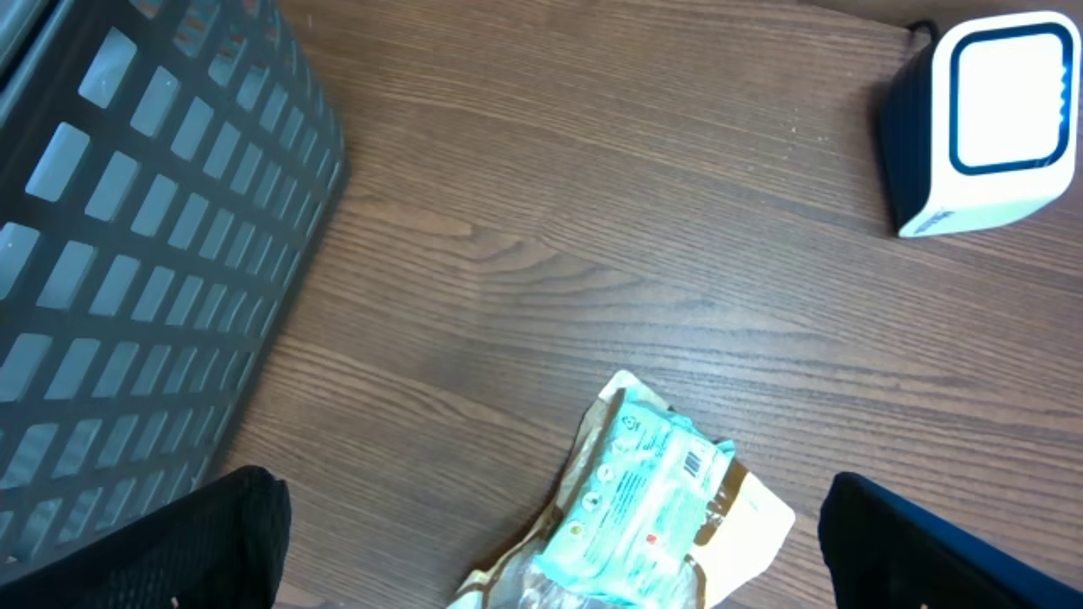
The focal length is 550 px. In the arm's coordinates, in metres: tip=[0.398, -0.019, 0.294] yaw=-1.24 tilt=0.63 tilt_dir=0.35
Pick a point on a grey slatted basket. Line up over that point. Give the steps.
Grey slatted basket: at (175, 171)
Spot straight below the gripper: (548, 427)
Offset right in the picture ≈ -0.160 m
Offset up in the picture ≈ 0.112 m
Picture right, in the arm's axes = (cos(yaw), sin(yaw)) = (cos(-1.24), sin(-1.24)) = (0.325, -0.946)
Picture up, in the arm's axes = (-sin(yaw), cos(yaw)) = (0.946, 0.325)
Move = offset right × picture right + offset up × picture up = -0.160 × (0.325, -0.946) + 0.112 × (0.946, 0.325) = (0.054, 0.188) m
Target = tip + move = (0.398, -0.019) + (0.054, 0.188) = (0.452, 0.169) m
Length of the move = √(0.054² + 0.188²) = 0.196 m
Lined up already (within 0.02 m)? 0.196 ≥ 0.02, so no
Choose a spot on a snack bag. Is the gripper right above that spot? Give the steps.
Snack bag: at (664, 525)
Spot straight below the gripper: (548, 427)
Offset right in the picture ≈ 0.071 m
Offset up in the picture ≈ -0.056 m
Picture right, in the arm's axes = (cos(yaw), sin(yaw)) = (cos(-1.24), sin(-1.24)) = (0.325, -0.946)
Picture up, in the arm's axes = (-sin(yaw), cos(yaw)) = (0.946, 0.325)
Move = offset right × picture right + offset up × picture up = 0.071 × (0.325, -0.946) + (-0.056) × (0.946, 0.325) = (-0.030, -0.085) m
Target = tip + move = (0.398, -0.019) + (-0.030, -0.085) = (0.368, -0.104) m
Length of the move = √((-0.030)² + (-0.085)²) = 0.090 m
Lined up (within 0.02 m)? 0.090 ≥ 0.02, so no
